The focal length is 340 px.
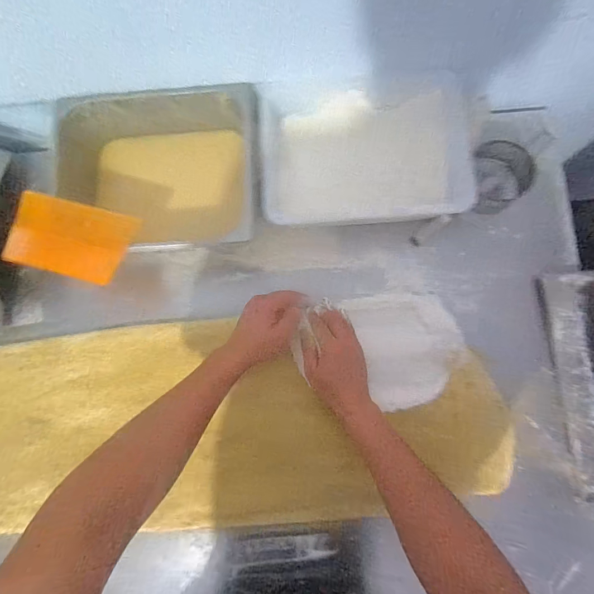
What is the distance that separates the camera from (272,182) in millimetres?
570

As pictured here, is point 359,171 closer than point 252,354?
No

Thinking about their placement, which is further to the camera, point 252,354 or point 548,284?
point 548,284

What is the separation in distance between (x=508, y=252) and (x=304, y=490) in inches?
20.13

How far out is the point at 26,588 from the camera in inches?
10.23

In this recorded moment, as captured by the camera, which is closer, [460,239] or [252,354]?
[252,354]

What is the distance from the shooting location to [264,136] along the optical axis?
0.553m

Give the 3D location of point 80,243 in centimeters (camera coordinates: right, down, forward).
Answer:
(-34.3, -8.5, 53.6)

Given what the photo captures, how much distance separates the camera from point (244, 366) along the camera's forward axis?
1.564 ft

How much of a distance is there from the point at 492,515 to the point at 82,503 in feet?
1.767

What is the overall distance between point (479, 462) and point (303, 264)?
0.419 m

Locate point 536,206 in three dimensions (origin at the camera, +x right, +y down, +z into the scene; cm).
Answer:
(39.8, -15.0, 56.1)

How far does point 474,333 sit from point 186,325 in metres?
0.485

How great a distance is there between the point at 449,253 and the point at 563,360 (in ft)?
0.808

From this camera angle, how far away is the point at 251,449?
1.779ft

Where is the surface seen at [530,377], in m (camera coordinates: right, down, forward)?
(0.376, 0.129, 0.544)

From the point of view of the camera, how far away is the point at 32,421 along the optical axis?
0.577 metres

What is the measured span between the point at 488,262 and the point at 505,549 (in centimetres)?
43.1

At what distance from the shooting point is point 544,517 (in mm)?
501

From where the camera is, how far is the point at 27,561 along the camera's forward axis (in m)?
0.271

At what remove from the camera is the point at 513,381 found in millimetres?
543
